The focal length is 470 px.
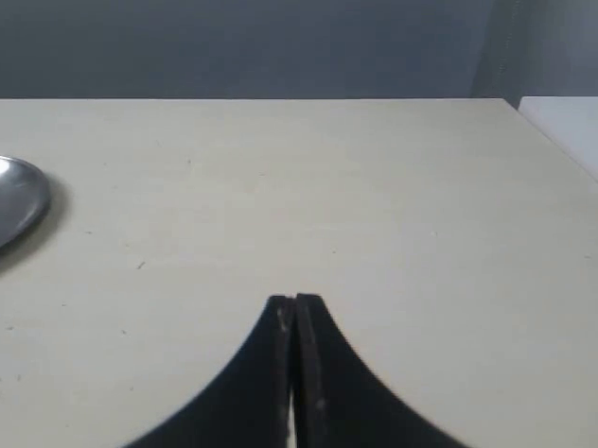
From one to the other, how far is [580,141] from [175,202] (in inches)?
18.48

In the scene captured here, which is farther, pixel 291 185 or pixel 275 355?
pixel 291 185

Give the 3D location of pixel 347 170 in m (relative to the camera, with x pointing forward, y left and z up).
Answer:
(0.507, -0.053, 0.058)

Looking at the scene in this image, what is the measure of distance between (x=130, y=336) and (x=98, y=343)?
0.020 metres

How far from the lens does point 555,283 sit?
0.377 m

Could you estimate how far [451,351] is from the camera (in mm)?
322

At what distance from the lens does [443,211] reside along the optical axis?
1.477 ft

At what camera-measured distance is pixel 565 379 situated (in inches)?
12.10

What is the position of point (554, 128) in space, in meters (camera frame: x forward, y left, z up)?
(0.585, -0.320, 0.121)

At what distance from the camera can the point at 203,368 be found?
0.307m

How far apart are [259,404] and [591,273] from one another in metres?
0.399

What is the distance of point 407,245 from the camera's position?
408 millimetres

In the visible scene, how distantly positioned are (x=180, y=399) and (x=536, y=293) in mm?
272

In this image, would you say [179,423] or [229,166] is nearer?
[179,423]

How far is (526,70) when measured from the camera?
0.871m

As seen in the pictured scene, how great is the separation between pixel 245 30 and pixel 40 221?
523 millimetres

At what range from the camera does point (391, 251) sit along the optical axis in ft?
1.316

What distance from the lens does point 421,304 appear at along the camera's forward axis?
1.162 ft

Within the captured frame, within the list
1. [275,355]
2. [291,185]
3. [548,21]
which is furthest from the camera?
[548,21]

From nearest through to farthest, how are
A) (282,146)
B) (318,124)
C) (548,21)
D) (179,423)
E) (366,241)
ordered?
1. (179,423)
2. (366,241)
3. (282,146)
4. (318,124)
5. (548,21)

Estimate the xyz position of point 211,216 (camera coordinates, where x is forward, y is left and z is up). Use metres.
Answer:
(0.435, 0.082, 0.007)

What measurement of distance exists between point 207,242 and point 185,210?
5.4 cm
